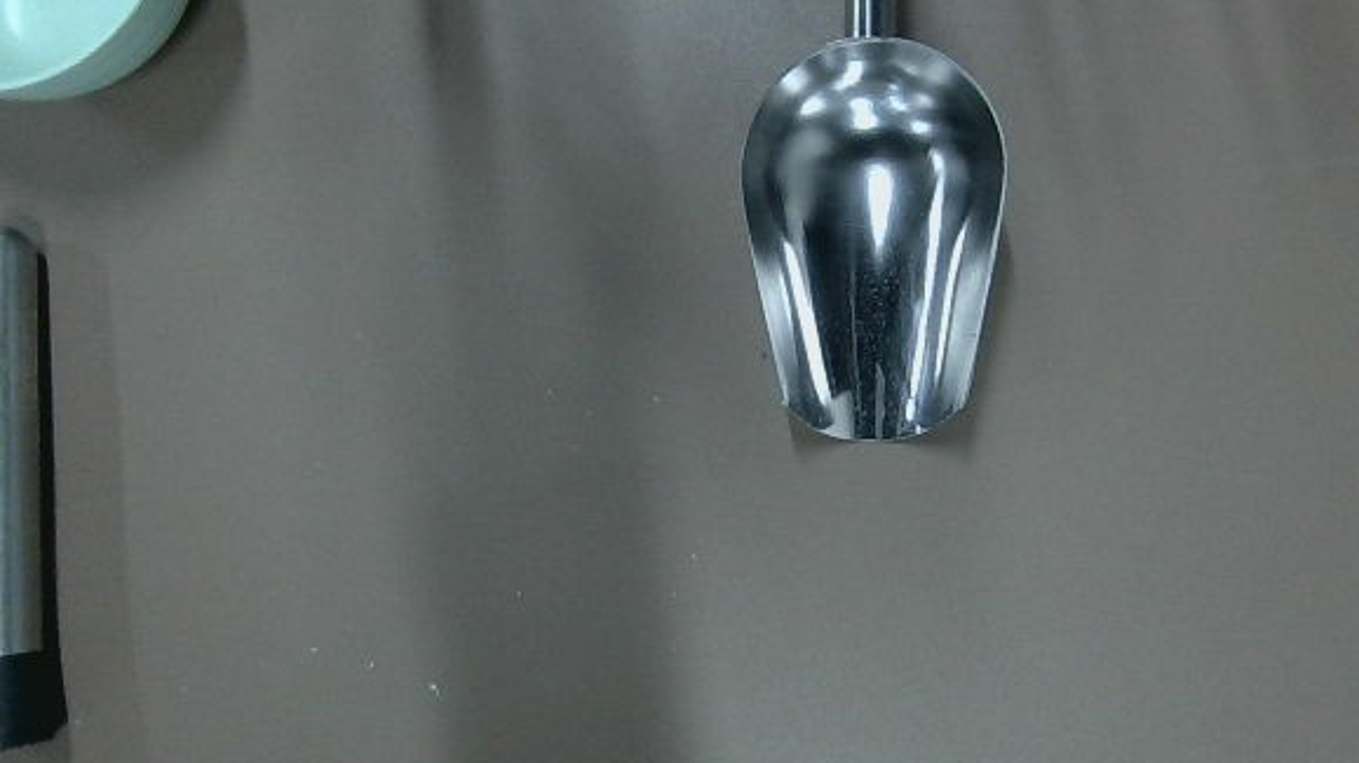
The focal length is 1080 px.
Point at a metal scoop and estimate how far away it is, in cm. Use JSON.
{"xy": [874, 167], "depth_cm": 39.6}
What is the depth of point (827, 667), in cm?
41.4
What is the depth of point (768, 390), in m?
0.429
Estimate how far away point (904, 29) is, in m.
0.442
